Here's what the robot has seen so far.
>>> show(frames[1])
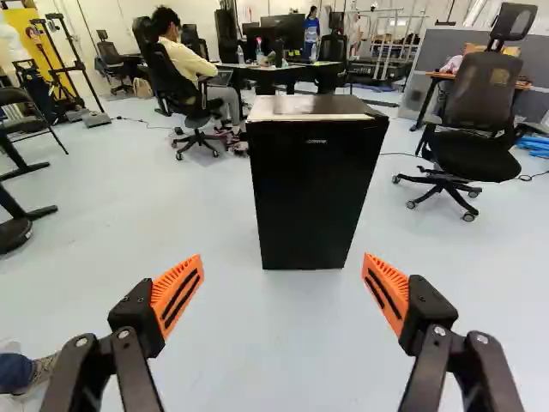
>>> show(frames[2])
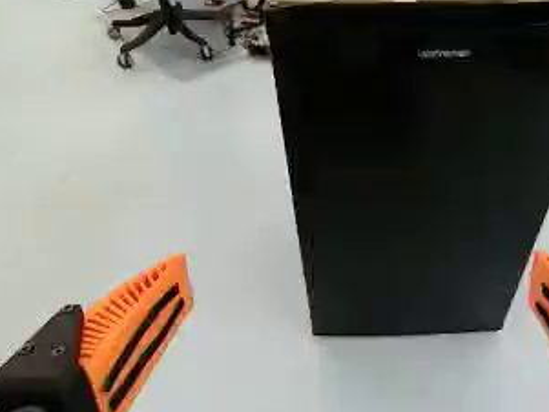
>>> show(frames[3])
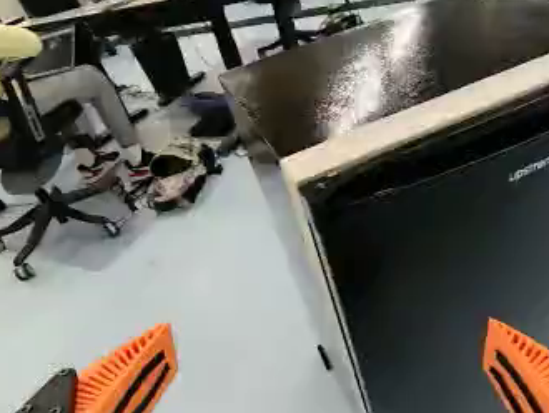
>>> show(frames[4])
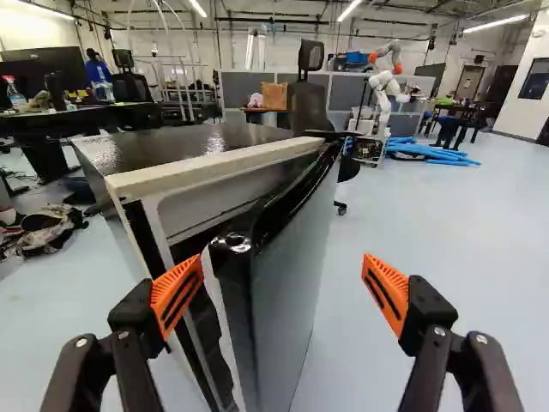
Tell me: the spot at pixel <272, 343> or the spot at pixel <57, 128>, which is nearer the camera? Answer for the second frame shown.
Pretty sure it's the spot at pixel <272, 343>.
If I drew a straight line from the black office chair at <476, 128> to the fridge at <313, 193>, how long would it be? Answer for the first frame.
Somewhere around 57.3 inches.
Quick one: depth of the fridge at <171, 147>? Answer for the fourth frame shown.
Roughly 14.6 inches.
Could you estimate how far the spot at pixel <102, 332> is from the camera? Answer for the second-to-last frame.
It's 57.9 inches away.
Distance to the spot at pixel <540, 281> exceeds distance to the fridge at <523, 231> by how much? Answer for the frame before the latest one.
By about 2.6 inches.
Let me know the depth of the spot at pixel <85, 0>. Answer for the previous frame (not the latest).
Around 82.8 inches.
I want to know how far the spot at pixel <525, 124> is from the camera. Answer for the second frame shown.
I'd estimate 23.5 inches.
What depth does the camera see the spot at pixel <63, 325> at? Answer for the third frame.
I'd estimate 61.3 inches.
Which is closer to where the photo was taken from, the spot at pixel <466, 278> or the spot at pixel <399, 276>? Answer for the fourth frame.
The spot at pixel <399, 276> is in front.
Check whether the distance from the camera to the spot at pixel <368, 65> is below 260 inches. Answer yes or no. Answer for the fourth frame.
yes
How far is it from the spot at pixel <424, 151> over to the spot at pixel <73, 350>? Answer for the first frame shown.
About 75.0 inches.
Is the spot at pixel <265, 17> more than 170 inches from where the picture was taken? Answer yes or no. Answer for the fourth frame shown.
yes
